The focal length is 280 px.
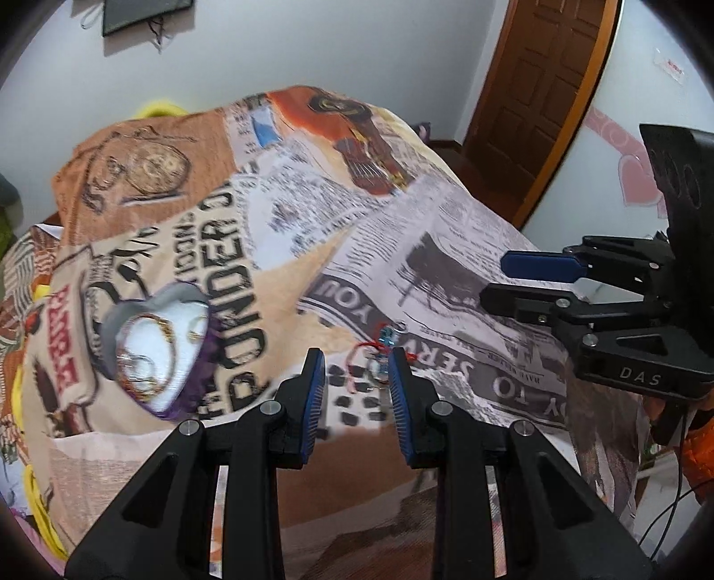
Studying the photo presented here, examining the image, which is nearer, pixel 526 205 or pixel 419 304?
pixel 419 304

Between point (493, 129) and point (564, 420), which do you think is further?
point (493, 129)

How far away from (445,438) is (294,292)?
167mm

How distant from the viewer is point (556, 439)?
4.49 inches

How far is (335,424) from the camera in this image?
0.13 meters

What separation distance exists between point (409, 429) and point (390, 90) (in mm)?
1796

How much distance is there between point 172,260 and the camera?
21.7 centimetres

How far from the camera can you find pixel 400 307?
199mm

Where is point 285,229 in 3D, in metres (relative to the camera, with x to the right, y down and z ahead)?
(-0.071, -0.057, 0.257)

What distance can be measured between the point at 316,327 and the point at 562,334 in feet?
0.45

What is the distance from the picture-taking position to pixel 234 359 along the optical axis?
0.601 feet

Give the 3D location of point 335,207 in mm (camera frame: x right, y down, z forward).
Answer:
(-22, -80, 264)

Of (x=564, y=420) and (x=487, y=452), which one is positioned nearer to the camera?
(x=487, y=452)

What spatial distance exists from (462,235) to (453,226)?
1.6 centimetres

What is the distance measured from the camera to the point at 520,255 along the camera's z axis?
0.494 feet

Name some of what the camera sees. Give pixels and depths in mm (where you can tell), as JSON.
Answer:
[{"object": "purple heart-shaped box", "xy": [161, 353], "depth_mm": 153}, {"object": "bedspread", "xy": [446, 232], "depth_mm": 289}, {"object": "loose red-threaded bracelet", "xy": [379, 353]}]

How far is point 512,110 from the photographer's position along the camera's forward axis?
1.38 metres

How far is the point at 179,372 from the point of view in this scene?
0.490ft
